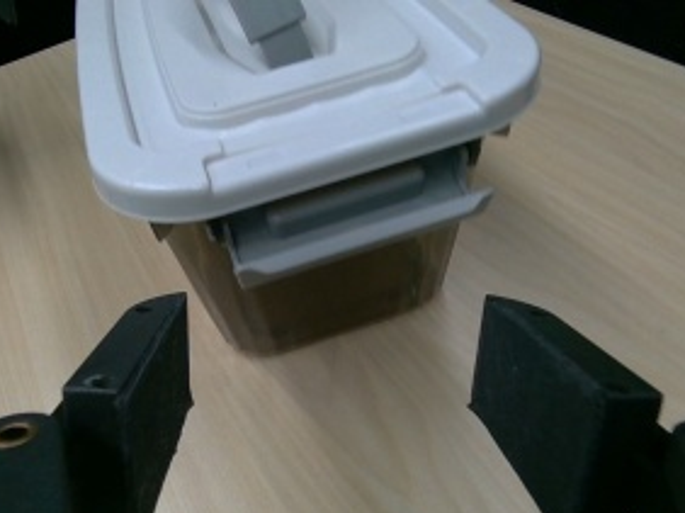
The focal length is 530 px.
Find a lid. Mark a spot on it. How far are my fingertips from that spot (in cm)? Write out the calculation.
Where the fingertips would meet: pixel (323, 322), depth ≈ 11.2 cm
Lid: pixel (222, 130), depth ≈ 19.1 cm
Ahead = object depth - fingertip depth = 19.1 - 11.2 = 7.9 cm
Right of the fingertips ≈ -3.0 cm
Down from the fingertips ≈ -6.5 cm
Total distance = √(ahead² + right² + down²) = √(7.9² + (-3.0)² + (-6.5)²) = 10.7 cm
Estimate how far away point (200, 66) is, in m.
0.210
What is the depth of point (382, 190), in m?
0.186
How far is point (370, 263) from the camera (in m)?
0.239
